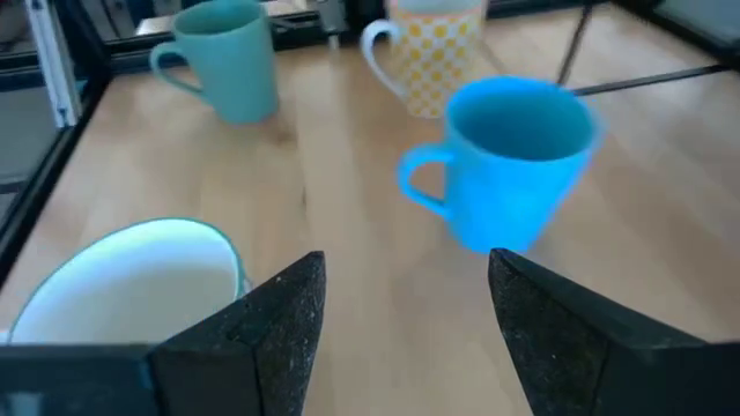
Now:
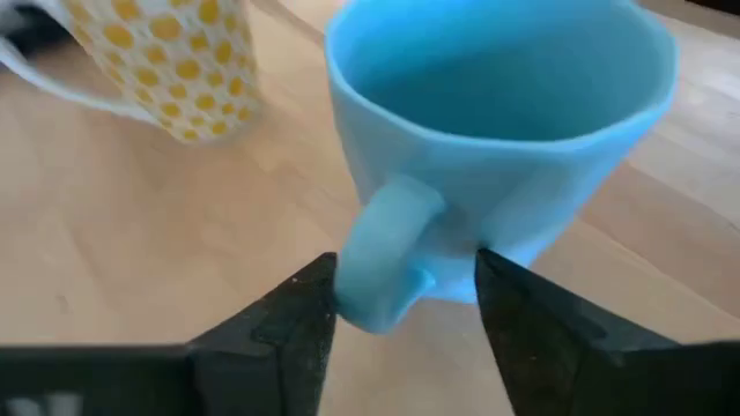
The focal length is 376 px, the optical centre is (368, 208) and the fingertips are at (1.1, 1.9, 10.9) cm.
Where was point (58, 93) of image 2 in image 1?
[376, 70]
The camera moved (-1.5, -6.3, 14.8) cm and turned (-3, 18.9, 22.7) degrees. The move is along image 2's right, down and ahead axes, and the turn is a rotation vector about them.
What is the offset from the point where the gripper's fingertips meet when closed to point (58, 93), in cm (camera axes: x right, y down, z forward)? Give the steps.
Same point in image 1: (376, 70)
Lens distortion: small
With the camera's turn undone = (376, 70) rotated by (3, -18.9, -22.7) degrees = (185, 71)
Disparity in x = 185 - 58 = 127 px
Pixels from centre = 185 - 368 = -183 px
Depth = (focal length * move right - pixels from centre * move ahead) / disparity = (376 * (-1.5) - (-183) * 14.8) / 127 = (-564 - (-2708.4)) / 127 = 2144.4 / 127 = 16.9 cm
Right of the camera ~ -14.1 cm
Down from the camera ~ -5.3 cm
From the fingertips = (right, down, depth) - fingertips = (-14.1, -5.3, 16.9) - (1.1, 1.9, 10.9) = (-15.2, -7.2, 6.0) cm
Between the fingers? no
